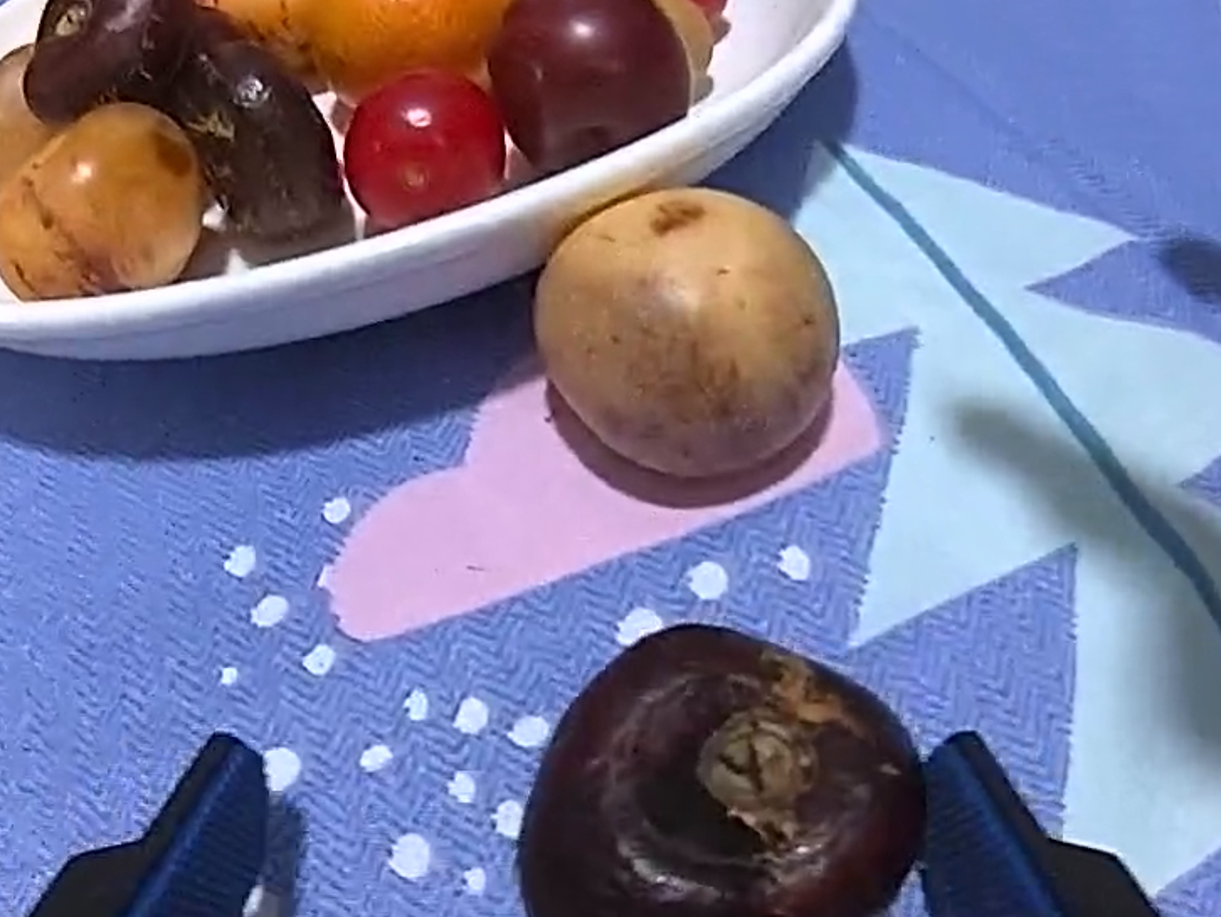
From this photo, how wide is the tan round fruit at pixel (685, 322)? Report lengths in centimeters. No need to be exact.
4 centimeters.

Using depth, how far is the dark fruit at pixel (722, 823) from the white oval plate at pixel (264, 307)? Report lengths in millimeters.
99 millimeters.

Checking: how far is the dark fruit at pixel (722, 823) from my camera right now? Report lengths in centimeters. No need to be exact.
10 centimeters.

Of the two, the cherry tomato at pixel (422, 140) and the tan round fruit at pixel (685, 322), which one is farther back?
The cherry tomato.

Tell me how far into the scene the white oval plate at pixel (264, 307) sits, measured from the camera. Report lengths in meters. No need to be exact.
0.15 meters.

